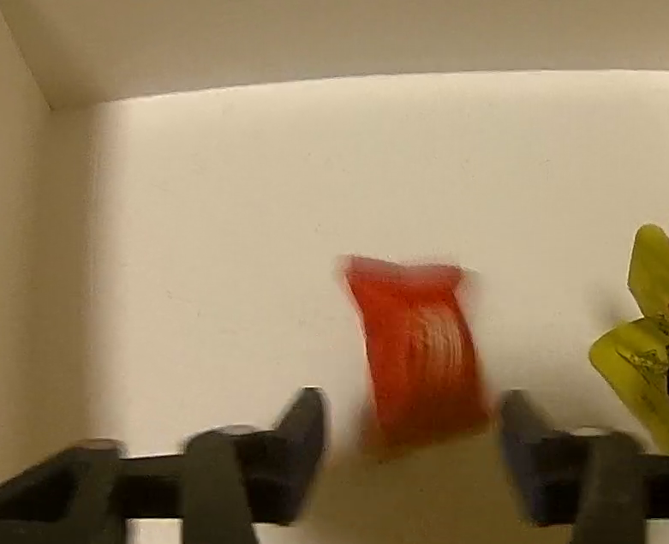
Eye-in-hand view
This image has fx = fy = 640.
I want to know how far pixel (x=551, y=347) is from the camera. In m, please. Reply in plain English. Answer: The depth of pixel (x=551, y=347) is 0.238 m.
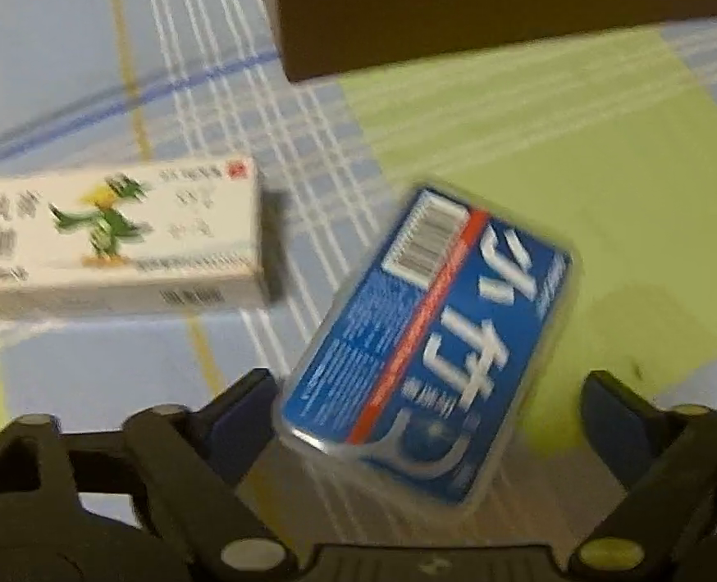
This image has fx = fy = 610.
I want to know how far pixel (x=92, y=112) is from the camera. In m, please. Reply in plain English. Answer: The depth of pixel (x=92, y=112) is 0.213 m.
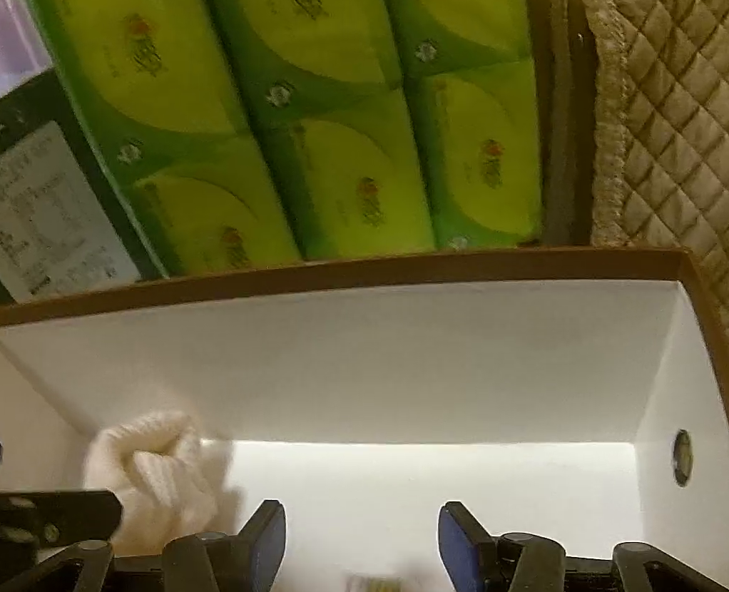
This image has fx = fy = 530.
I want to know how far pixel (x=84, y=25) is from the camera. In m, please. Reply in plain English. Answer: The depth of pixel (x=84, y=25) is 0.207 m.
